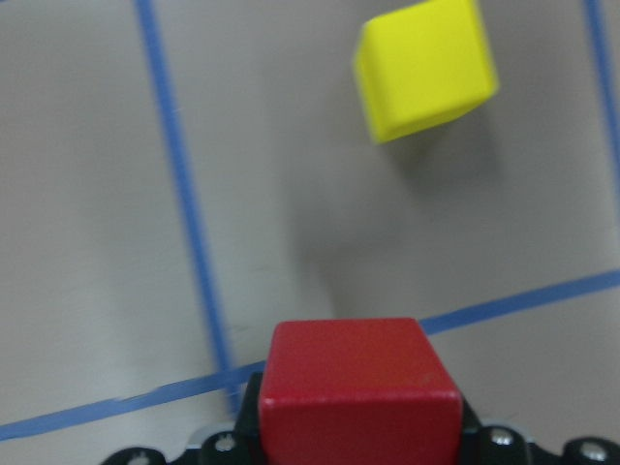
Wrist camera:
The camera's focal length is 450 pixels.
What's the camera depth reading for point 55,319? Report lengths in mm. -> Its depth is about 253 millimetres.
Work out how far point 169,292 is from the camera's viewpoint. Report lengths in mm. -> 255 millimetres, roughly.
Which is closer: point 263,124, point 418,332? -> Point 418,332, I think.
I'd like to know the distance between point 169,292 and point 182,261. Report lengths in mm. -> Around 19 millimetres.
How far away from the viewer does point 182,261 sit? Report lengths in mm. -> Estimated at 254 millimetres.
I'd like the distance from the camera to point 36,104. Report lengths in mm. -> Somewhere near 249 millimetres.
